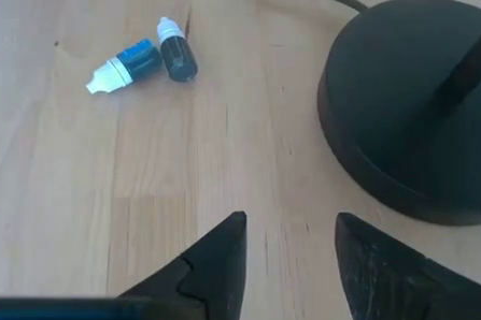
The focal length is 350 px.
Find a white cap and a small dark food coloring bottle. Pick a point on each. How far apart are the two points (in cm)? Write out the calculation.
White cap: at (111, 75), depth ≈ 21.1 cm
Small dark food coloring bottle: at (175, 51), depth ≈ 21.6 cm
Difference in the image plane ≈ 4.1 cm
Depth difference = 21.6 - 21.1 = 0.5 cm
Distance = √(difference in the image plane² + depth difference²) = √(4.1² + 0.5²) = 4.1 cm
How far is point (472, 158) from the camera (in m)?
0.186
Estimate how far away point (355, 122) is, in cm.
19.2
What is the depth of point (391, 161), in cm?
18.4
